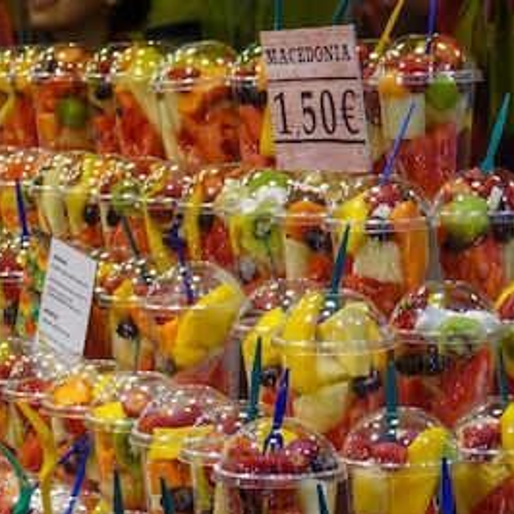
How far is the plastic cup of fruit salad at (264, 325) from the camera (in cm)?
255.9
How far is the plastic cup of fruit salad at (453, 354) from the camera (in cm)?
249.1
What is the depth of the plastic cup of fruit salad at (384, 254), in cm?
255.8
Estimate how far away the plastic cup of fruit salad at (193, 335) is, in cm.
267.5
